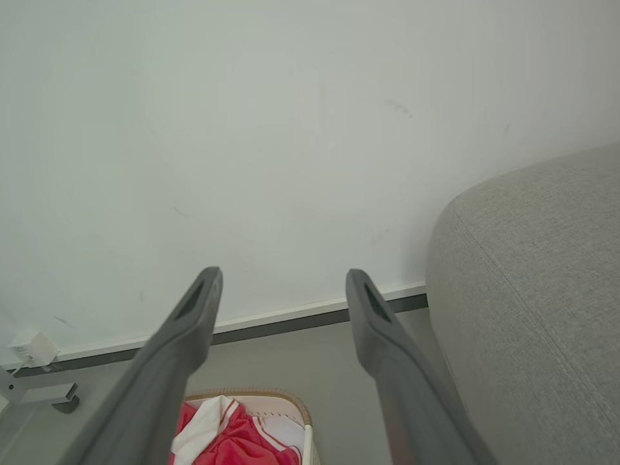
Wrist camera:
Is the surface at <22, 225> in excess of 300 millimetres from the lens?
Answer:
Yes.
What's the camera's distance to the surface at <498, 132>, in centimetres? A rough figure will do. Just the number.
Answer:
53
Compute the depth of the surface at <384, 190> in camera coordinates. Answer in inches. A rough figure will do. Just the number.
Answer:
23
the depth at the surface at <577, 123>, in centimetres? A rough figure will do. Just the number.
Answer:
52
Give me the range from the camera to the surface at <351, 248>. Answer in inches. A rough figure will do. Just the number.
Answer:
25
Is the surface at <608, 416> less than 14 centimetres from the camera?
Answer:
No.
